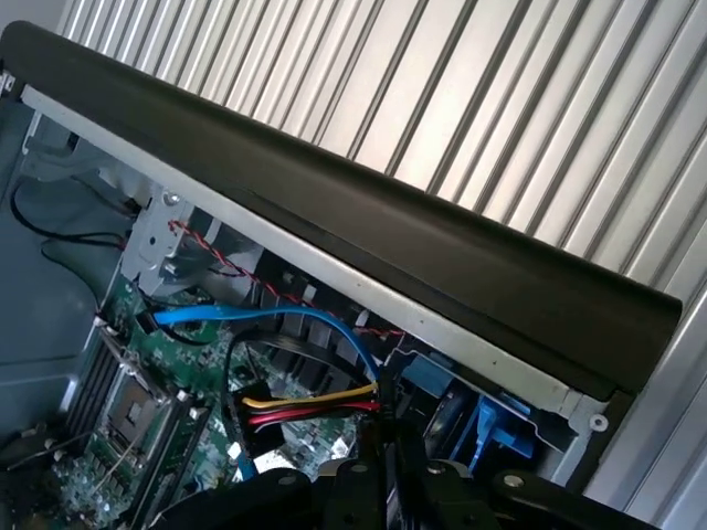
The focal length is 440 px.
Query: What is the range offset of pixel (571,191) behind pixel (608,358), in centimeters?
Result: Looks like 16.4 cm.
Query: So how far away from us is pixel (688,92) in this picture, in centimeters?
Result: Pixel (688,92) sits about 26.7 cm away.
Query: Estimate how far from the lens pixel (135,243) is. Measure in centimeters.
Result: Roughly 32.2 cm from the viewpoint.
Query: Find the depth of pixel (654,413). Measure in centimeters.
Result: Maybe 26.3 cm.
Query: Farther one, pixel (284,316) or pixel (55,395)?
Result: The farther one is pixel (55,395).
